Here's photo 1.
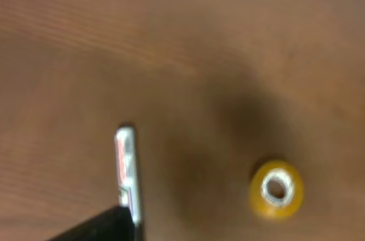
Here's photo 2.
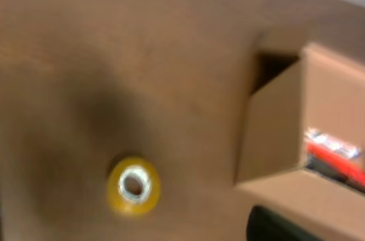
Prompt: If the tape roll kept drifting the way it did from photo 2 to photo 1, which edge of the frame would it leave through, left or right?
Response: right

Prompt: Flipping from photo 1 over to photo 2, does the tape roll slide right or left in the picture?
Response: left

